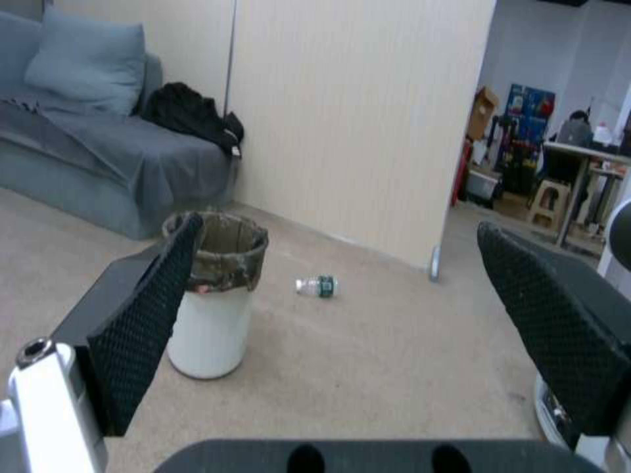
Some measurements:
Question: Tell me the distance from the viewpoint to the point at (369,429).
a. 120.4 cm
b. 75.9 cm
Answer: b

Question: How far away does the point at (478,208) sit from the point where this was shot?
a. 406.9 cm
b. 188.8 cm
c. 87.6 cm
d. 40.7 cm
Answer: a

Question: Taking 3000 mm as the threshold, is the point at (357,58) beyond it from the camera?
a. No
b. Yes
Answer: a

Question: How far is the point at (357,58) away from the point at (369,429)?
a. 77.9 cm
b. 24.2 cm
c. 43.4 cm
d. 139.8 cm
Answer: d

